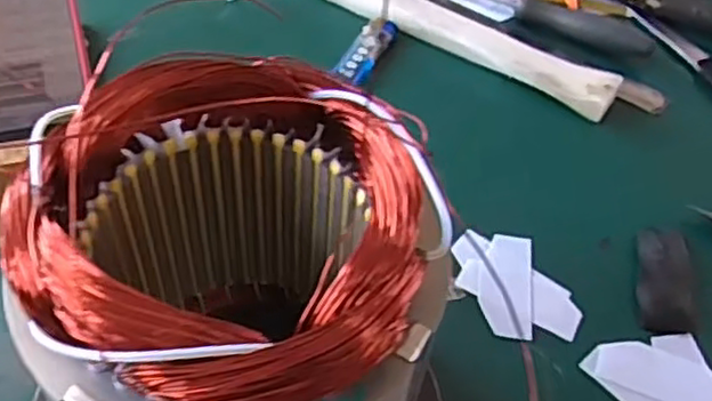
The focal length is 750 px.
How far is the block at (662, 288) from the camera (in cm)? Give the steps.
Endpoints: (666, 230), (666, 334)
Actual size: about 6.1 cm
Size in the image = 334 - 230 = 104 px
Distance from the camera = focal length * actual size / size in the image = 750 * 6.1 / 104 = 44.0 cm
